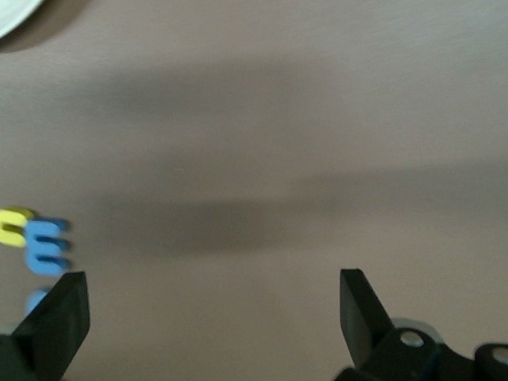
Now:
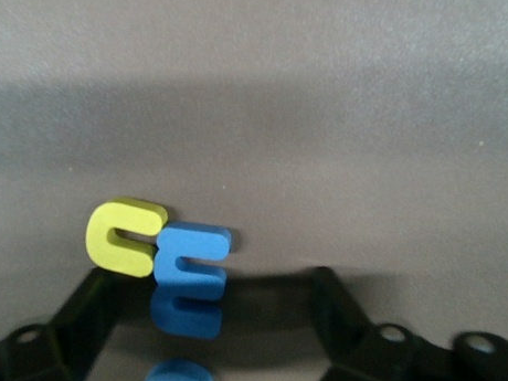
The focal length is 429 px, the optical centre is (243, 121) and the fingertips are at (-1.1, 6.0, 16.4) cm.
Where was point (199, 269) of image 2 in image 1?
[49, 241]
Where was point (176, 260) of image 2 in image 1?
[35, 237]
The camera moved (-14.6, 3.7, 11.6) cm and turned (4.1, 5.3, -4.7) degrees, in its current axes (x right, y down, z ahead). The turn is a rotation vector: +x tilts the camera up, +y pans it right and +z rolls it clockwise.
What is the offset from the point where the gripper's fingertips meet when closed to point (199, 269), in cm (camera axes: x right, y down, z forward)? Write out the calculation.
In image 1: (49, 241)
Lens distortion: small
Corrected for the turn = (49, 241) rotated by (-4.1, -5.3, 4.7) degrees = (-18, 262)
Disparity in x = -18 − 199 = -217 px
Pixels from centre = -18 − 243 = -261 px
Depth = (focal length × move right − pixels from centre × move ahead) ÷ disparity = (429 × (-14.6) − (-261) × 11.6) ÷ (-217) = (-6263.4 − (-3027.6)) ÷ (-217) = -3235.8 ÷ (-217) = 14.9 cm
Right of the camera = (x − centre x) × depth ÷ focal length = (199 − 243) × 14.9 ÷ 429 = -1.5 cm
Down from the camera = (y − centre y) × depth ÷ focal length = (269 − 121) × 14.9 ÷ 429 = 5.1 cm
Offset = (right, down, depth) − fingertips = (-1.5, 5.1, 14.9) − (-1.1, 6.0, 16.4) = (-0.4, -0.9, -1.5) cm
Would closing now pinch that exact spot? yes
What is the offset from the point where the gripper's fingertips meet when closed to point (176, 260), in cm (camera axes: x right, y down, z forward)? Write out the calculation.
In image 1: (35, 237)
Lens distortion: small
Corrected for the turn = (35, 237) rotated by (-4.1, -5.3, 4.7) degrees = (-33, 257)
Disparity in x = -33 − 176 = -209 px
Pixels from centre = -33 − 243 = -276 px
Depth = (focal length × move right − pixels from centre × move ahead) ÷ disparity = (429 × (-14.6) − (-276) × 11.6) ÷ (-209) = (-6263.4 − (-3201.6)) ÷ (-209) = -3061.8 ÷ (-209) = 14.6 cm
Right of the camera = (x − centre x) × depth ÷ focal length = (176 − 243) × 14.6 ÷ 429 = -2.3 cm
Down from the camera = (y − centre y) × depth ÷ focal length = (260 − 121) × 14.6 ÷ 429 = 4.7 cm
Offset = (right, down, depth) − fingertips = (-2.3, 4.7, 14.6) − (-1.1, 6.0, 16.4) = (-1.2, -1.3, -1.8) cm
Would closing now pinch that exact spot? maybe
